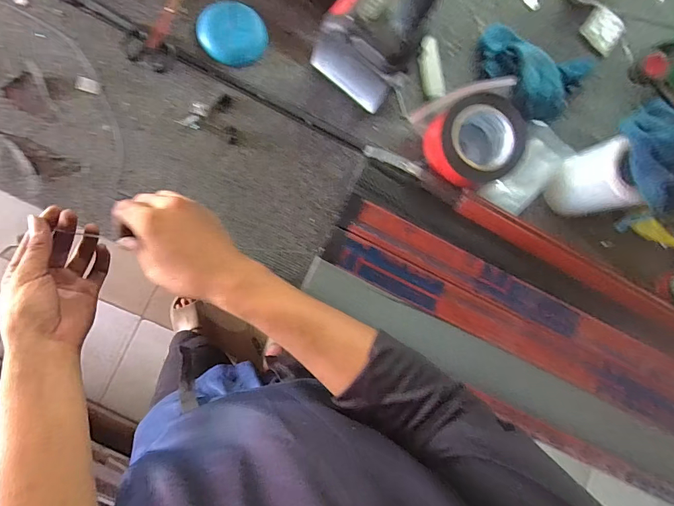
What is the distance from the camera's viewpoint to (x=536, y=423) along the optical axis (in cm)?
55.4

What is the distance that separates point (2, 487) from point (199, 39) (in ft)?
1.711

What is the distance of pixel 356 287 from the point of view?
0.512 m

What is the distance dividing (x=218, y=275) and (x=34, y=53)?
0.392 metres

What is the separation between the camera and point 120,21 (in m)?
0.460

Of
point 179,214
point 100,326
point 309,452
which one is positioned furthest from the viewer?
point 100,326

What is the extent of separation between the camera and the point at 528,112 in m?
0.548

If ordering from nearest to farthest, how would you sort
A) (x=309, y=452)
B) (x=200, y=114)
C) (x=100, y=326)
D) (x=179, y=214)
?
(x=309, y=452), (x=179, y=214), (x=200, y=114), (x=100, y=326)

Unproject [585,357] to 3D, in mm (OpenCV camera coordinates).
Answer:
(354, 150, 580)

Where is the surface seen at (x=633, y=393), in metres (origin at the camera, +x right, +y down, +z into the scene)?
(0.431, 0.205, 0.597)

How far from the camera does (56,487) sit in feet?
1.024

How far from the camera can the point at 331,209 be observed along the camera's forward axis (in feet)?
1.719

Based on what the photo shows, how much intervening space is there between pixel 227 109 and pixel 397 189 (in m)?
0.253

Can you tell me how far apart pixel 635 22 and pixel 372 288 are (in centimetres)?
59.0

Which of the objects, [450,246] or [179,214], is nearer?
[179,214]

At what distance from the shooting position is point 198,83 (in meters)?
0.486

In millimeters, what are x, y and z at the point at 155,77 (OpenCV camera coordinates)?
(-238, -229, 472)

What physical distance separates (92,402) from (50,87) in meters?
1.233

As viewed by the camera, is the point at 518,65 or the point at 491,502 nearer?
the point at 491,502

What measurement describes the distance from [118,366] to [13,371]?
47.36 inches

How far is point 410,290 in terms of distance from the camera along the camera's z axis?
1.733 ft

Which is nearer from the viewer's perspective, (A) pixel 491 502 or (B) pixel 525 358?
(A) pixel 491 502

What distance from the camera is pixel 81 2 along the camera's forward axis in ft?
1.491
